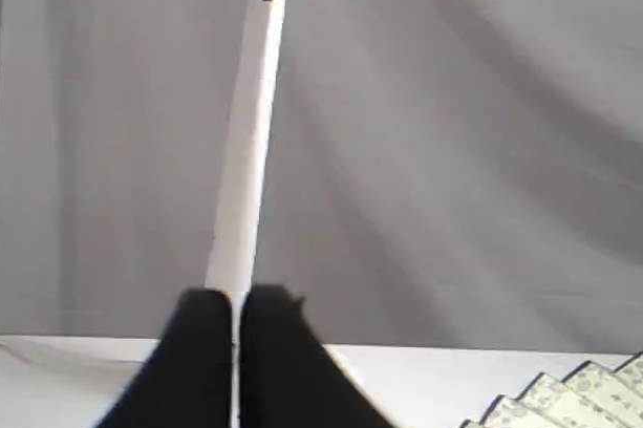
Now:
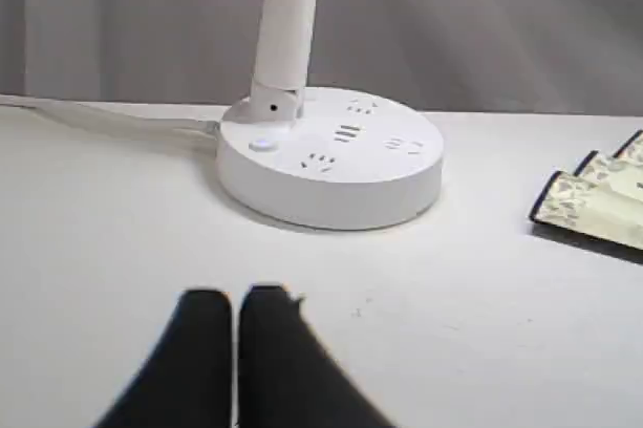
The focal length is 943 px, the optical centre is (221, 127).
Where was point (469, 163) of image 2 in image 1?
[390, 404]
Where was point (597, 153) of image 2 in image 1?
[503, 397]
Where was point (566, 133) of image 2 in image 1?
[480, 372]
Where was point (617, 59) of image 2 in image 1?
[548, 246]
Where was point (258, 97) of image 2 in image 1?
hidden
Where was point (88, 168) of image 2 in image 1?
[47, 413]
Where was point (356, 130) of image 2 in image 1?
hidden
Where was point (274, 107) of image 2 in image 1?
hidden
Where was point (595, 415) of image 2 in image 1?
out of view
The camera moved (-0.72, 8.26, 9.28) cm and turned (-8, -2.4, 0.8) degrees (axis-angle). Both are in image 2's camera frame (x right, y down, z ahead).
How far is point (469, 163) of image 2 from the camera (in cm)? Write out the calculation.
Match in image 1: (390, 404)
Lens distortion: small
Without the rotation = (390, 404) rotated by (8, 2.4, -0.8) degrees = (428, 265)
Parallax in y = 265 - 163 = 102 px
Pixels from centre = 265 - 127 = 138 px
Depth = (focal length * move down - pixels from centre * move ahead) / parallax = (943 * 8.26 - 138 * 9.28) / 102 = (7789.18 - 1280.64) / 102 = 6508.54 / 102 = 63.8 cm
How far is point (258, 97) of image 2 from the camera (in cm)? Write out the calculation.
Match in image 1: hidden, so can't triangulate
Estimated depth ~ 60.3 cm
